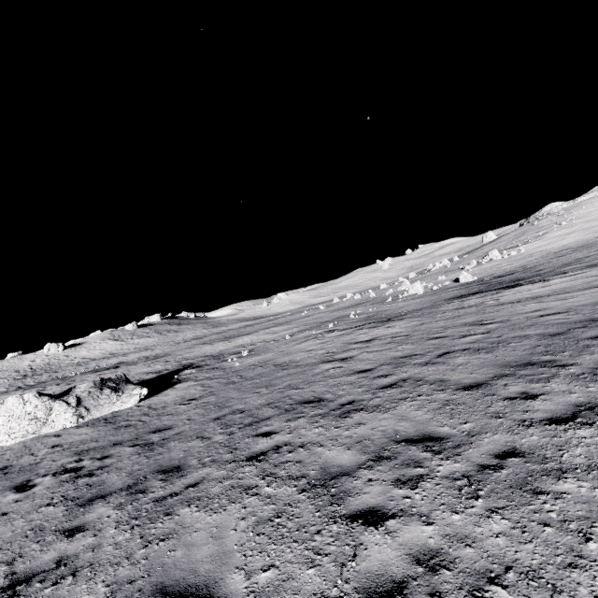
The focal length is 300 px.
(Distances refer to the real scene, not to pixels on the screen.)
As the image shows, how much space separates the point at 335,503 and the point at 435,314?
16.1m

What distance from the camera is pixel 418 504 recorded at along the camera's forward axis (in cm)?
405

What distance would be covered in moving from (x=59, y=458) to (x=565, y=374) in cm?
1549

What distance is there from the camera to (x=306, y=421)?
306 inches

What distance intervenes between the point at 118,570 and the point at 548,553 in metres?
5.56

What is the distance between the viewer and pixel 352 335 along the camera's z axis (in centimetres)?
1900

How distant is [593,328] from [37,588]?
1357 centimetres

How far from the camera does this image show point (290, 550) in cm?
389

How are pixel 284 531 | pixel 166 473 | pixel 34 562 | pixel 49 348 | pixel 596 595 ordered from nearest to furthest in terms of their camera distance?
1. pixel 596 595
2. pixel 284 531
3. pixel 34 562
4. pixel 166 473
5. pixel 49 348

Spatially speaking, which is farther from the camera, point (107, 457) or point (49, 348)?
point (49, 348)

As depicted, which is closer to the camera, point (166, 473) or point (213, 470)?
point (213, 470)

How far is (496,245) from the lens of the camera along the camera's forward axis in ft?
192

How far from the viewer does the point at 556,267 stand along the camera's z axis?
981 inches

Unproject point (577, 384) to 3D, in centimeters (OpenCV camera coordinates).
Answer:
(546, 167, 585)

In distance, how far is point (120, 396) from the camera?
1722 cm

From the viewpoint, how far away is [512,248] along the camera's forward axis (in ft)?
160

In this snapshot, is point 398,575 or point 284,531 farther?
point 284,531

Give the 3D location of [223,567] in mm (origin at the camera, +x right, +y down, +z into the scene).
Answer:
(-989, 3532, 3932)

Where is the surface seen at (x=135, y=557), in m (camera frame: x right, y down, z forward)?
(-2.52, 3.97, 4.59)

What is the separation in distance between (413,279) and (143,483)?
5735 centimetres

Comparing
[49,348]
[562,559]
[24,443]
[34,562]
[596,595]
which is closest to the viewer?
[596,595]

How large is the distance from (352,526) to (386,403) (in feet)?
12.5

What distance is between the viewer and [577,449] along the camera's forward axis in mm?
4191
